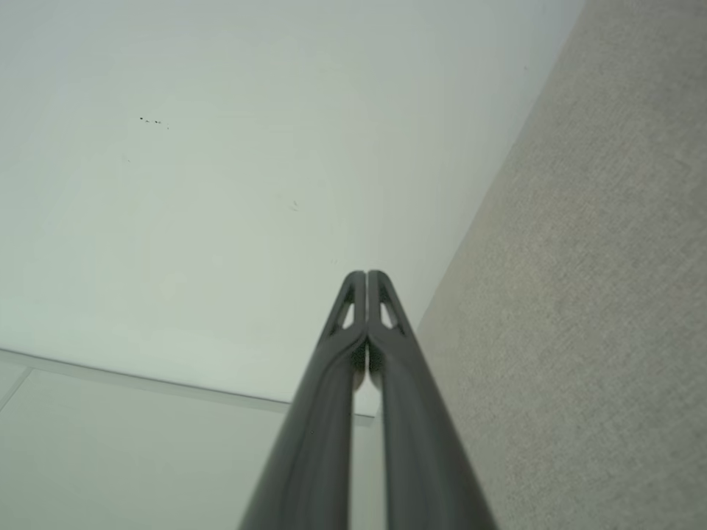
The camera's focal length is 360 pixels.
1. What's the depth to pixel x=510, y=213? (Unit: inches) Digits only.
13.1
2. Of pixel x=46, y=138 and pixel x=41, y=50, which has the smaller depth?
pixel x=41, y=50
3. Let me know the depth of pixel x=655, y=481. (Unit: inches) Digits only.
6.0
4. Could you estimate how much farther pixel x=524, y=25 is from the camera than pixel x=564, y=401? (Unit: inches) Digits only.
9.7
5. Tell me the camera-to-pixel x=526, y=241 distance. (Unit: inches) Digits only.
11.4
